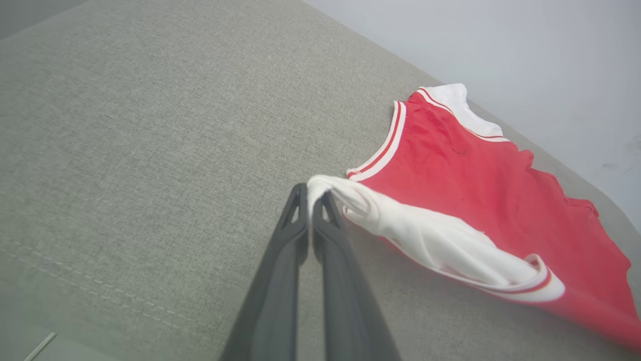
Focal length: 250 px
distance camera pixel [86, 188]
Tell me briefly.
Pixel [86, 188] has a depth from the camera of 6.1 inches.
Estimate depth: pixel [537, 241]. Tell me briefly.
In camera coordinates, pixel [537, 241] has a depth of 10.9 inches.
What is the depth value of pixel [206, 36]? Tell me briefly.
From where the picture was taken, pixel [206, 36] is about 10.5 inches away.
